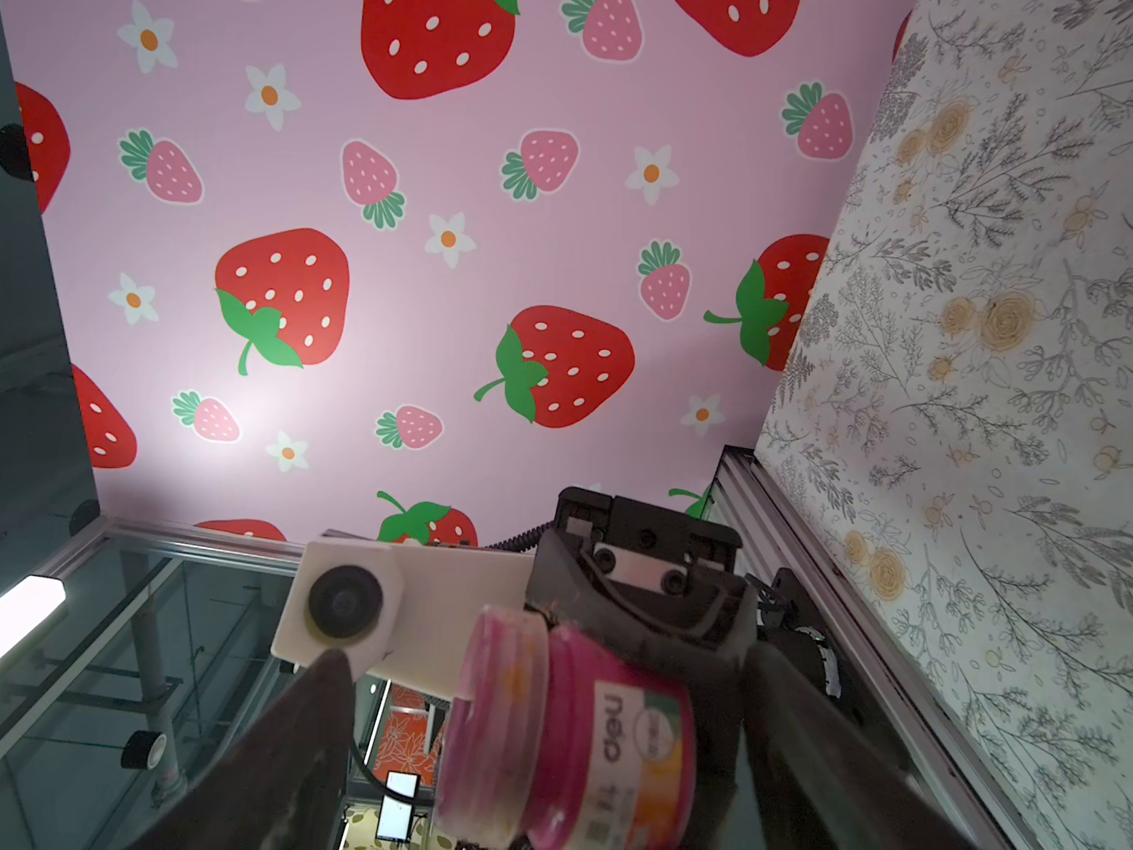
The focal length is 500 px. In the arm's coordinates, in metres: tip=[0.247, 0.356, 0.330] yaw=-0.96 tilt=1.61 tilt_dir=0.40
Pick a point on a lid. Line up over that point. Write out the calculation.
Lid: pixel (498, 708)
Going straight down, the gripper lands: right of the image
Offset right in the image ≈ 0.009 m (as if seen from straight overhead; perspective puts the point's pixel left of the landing spot)
Offset up in the image ≈ -0.016 m
Image right, in the arm's axes = (cos(yaw), sin(yaw)) = (cos(-0.96), sin(-0.96)) = (0.574, -0.819)
Image up, in the arm's axes = (-sin(yaw), cos(yaw)) = (0.819, 0.574)
Move = offset right × image right + offset up × image up = 0.009 × (0.574, -0.819) + (-0.016) × (0.819, 0.574) = (-0.008, -0.017) m
Goal = tip + move = (0.247, 0.356) + (-0.008, -0.017) = (0.239, 0.339) m
Distance to move = √((-0.008)² + (-0.017)²) = 0.019 m
Already lined up (within 0.02 m)? 0.019 < 0.02, so yes
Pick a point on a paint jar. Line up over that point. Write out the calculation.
Paint jar: pixel (567, 752)
Going straight down, the gripper lands: right of the image
Offset right in the image ≈ 0.007 m (as if seen from straight overhead; perspective puts the point's pixel left of the landing spot)
Offset up in the image ≈ -0.020 m
Image right, in the arm's axes = (cos(yaw), sin(yaw)) = (cos(-0.96), sin(-0.96)) = (0.574, -0.819)
Image up, in the arm's axes = (-sin(yaw), cos(yaw)) = (0.819, 0.574)
Move = offset right × image right + offset up × image up = 0.007 × (0.574, -0.819) + (-0.020) × (0.819, 0.574) = (-0.012, -0.017) m
Goal = tip + move = (0.247, 0.356) + (-0.012, -0.017) = (0.235, 0.339) m
Distance to move = √((-0.012)² + (-0.017)²) = 0.021 m
Already lined up (within 0.02 m)? 0.021 ≥ 0.02, so no
